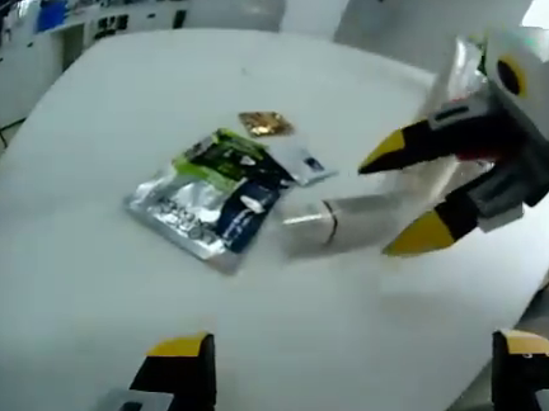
[request] What's the distance to the point at (278, 308) from the camera position? In meters, please.
[reply] 0.169
[request] For this image, determine the depth of the point at (154, 84). In meters, please.
[reply] 0.395
[request] If I'm looking through this camera, how far away is the point at (413, 5)? In meters, please.
[reply] 1.963
